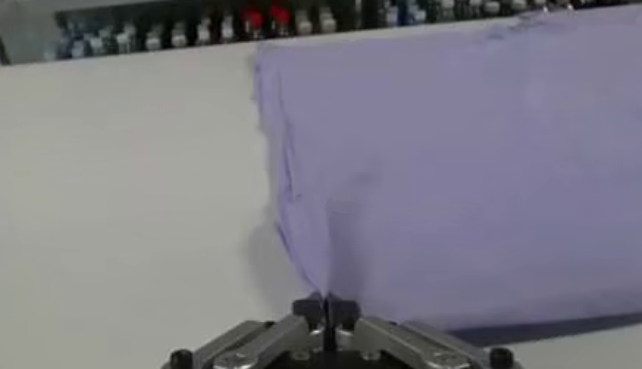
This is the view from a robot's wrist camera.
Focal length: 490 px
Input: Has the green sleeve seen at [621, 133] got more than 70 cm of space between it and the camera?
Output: not visible
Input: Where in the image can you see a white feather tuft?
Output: white feather tuft not found
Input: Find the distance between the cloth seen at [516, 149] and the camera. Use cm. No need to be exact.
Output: 39 cm
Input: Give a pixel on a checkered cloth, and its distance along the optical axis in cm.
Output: not found
